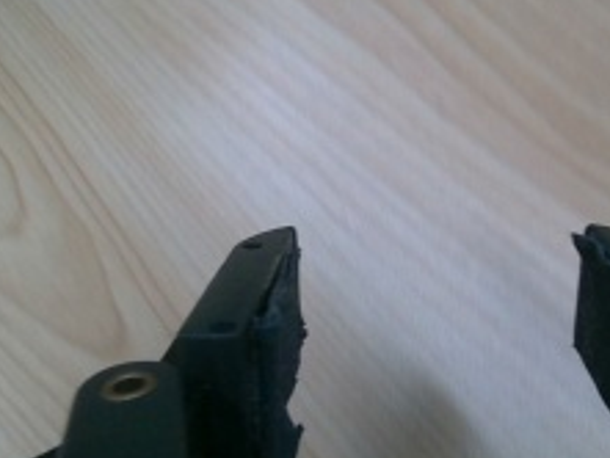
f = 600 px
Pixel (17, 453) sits 121 mm from the camera.
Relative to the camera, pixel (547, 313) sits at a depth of 139 mm.
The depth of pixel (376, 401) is 128 mm.
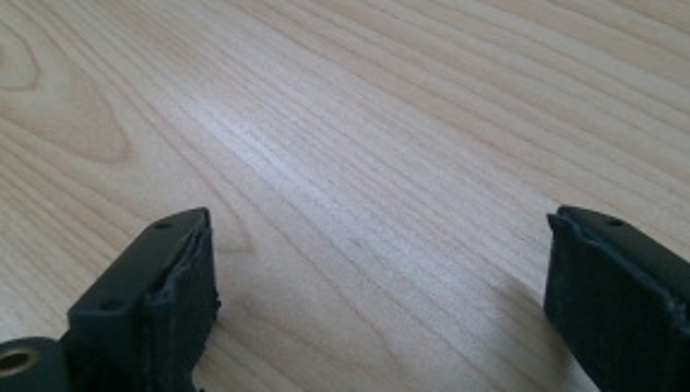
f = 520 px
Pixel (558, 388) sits 99 mm from the camera.
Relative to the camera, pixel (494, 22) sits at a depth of 153 mm.
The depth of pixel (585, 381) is 100 mm.
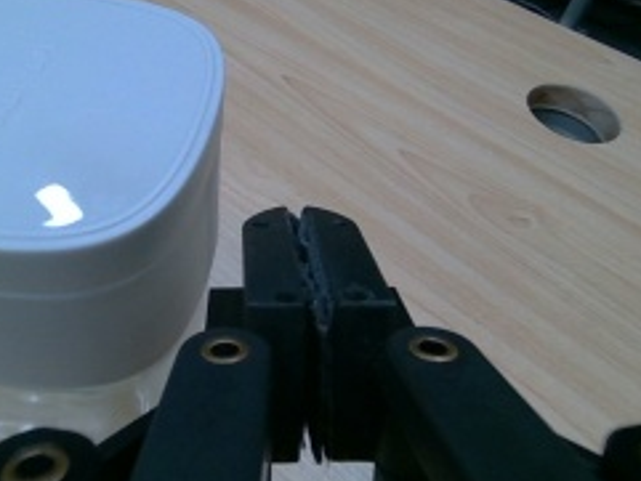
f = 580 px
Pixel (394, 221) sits 255 mm from the camera.
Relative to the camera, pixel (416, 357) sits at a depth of 71 mm.
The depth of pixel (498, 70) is 343 mm.
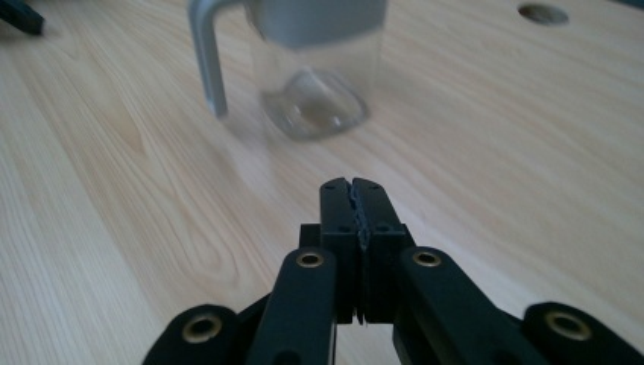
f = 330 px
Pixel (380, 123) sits 238 mm from the camera.
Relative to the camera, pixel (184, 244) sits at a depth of 177 mm.
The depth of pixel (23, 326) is 151 mm.
